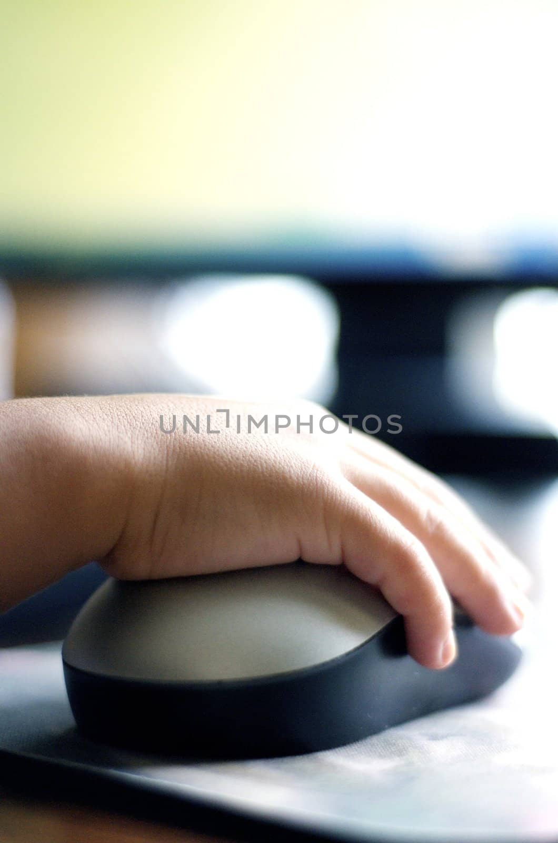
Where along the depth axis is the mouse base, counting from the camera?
25.0 cm.
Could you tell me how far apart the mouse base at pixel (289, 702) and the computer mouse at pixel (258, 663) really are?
The distance is about 1.0 cm.
